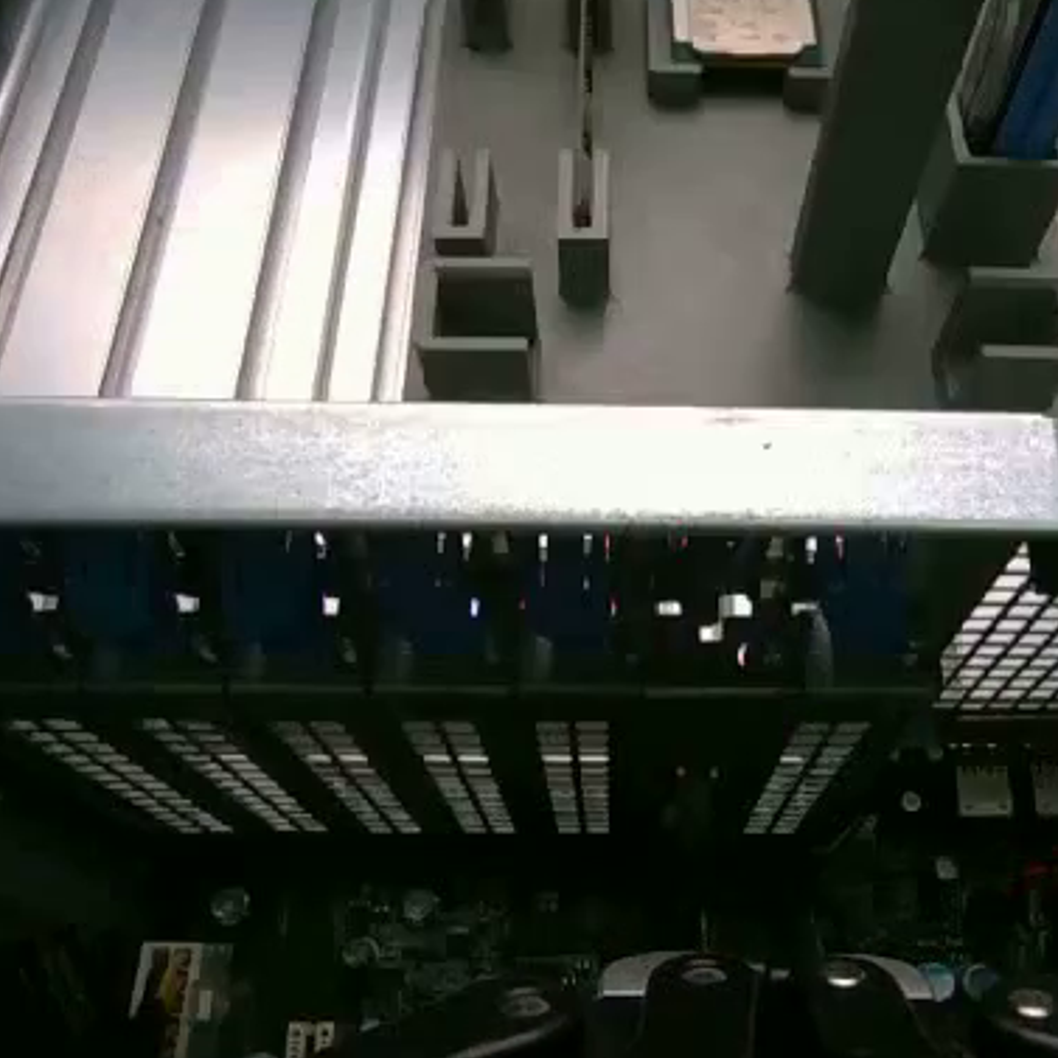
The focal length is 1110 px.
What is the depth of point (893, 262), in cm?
36.2
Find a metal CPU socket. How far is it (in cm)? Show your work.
Position in the image: (733, 12)
Endpoints: (672, 15), (812, 15)
Apparent size = 812 − 672 = 140 px
True size ≈ 5.0 cm
Depth = focal length × true size ÷ apparent size = 1110 × 5.0 ÷ 140 = 39.6 cm
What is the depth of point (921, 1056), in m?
0.090
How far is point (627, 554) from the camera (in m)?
0.148
